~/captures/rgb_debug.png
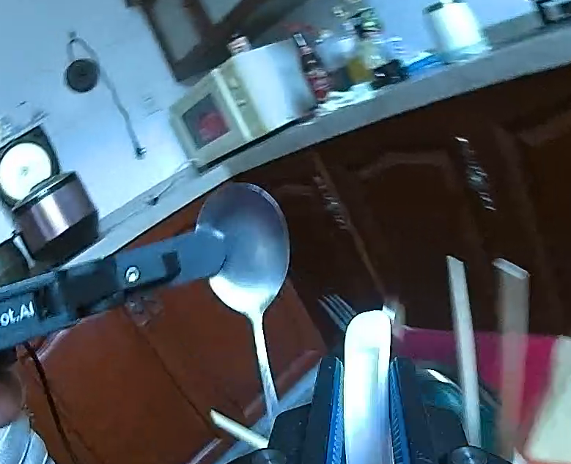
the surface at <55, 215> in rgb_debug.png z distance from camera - 1.141 m
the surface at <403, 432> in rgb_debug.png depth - 0.084 m
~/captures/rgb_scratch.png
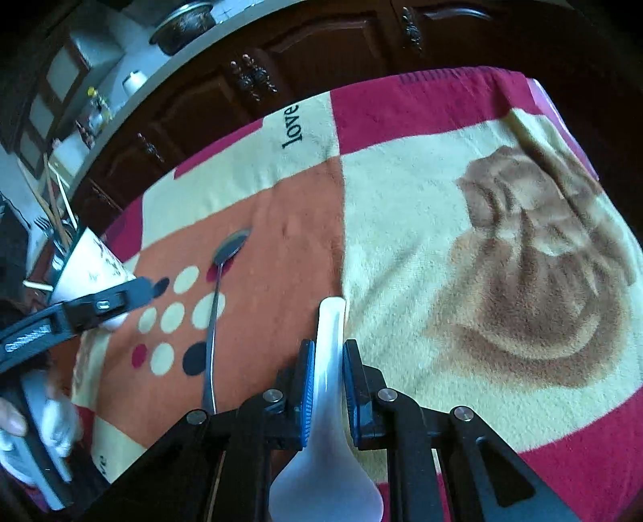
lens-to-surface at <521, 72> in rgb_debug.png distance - 0.581 m
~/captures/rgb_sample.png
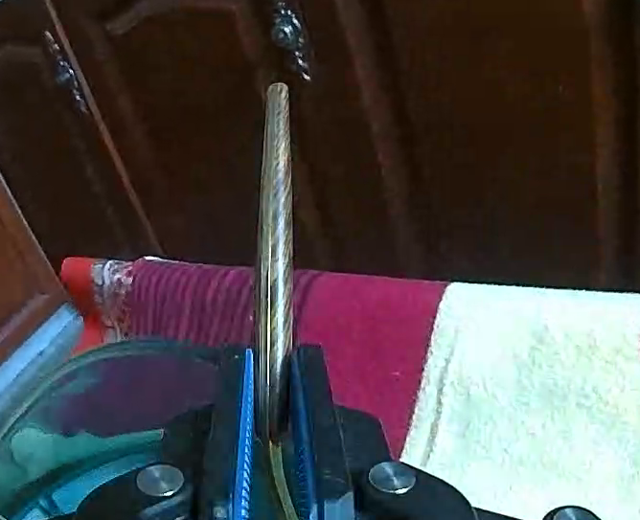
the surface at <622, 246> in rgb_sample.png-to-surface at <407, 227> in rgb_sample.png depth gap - 0.122 m
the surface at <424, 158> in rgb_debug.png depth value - 0.825 m
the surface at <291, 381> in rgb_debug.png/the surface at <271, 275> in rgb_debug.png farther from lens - the surface at <291, 381> in rgb_debug.png
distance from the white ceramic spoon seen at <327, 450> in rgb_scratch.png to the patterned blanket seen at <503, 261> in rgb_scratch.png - 0.135 m
